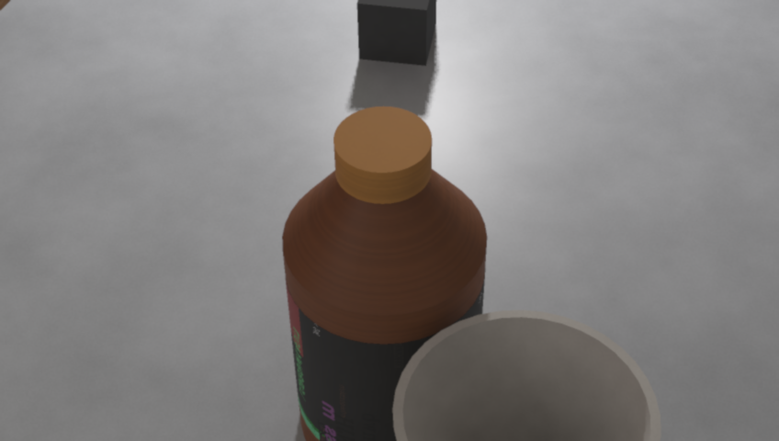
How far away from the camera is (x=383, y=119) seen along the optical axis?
1.257 feet

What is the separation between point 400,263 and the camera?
0.38 m

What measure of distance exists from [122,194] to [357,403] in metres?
0.20

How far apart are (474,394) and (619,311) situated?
122 millimetres

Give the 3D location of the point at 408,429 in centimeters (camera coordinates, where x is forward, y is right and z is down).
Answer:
(37.9, 0.6, 6.4)

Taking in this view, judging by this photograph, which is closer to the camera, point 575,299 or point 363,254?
point 363,254

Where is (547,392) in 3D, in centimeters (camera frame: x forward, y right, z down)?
(41.3, 5.2, 5.7)

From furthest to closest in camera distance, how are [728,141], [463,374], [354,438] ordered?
[728,141]
[354,438]
[463,374]

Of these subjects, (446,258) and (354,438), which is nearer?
(446,258)

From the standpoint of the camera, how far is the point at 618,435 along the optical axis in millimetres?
394

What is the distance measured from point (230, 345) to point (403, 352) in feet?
0.41

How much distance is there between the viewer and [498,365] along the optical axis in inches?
16.03

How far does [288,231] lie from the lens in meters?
0.41

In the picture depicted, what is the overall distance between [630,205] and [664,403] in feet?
0.35

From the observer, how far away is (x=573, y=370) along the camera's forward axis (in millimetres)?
401

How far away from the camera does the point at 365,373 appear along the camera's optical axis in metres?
0.41

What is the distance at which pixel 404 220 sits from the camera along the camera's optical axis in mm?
381
